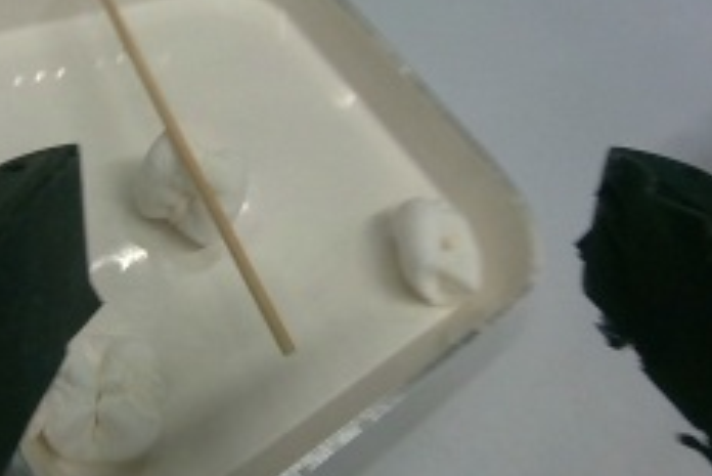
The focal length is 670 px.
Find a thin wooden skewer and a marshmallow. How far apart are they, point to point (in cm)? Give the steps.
Thin wooden skewer: at (188, 158), depth: about 16.7 cm
Marshmallow: at (437, 250), depth: about 18.6 cm
Offset in the image plane: about 7.1 cm
Depth offset = 18.6 - 16.7 = 1.9 cm
Distance = sqrt(offset in the image plane^2 + depth offset^2) = sqrt(7.1^2 + 1.9^2) = 7.3 cm
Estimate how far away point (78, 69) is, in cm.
19.5
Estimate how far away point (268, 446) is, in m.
0.147
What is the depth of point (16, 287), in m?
0.074
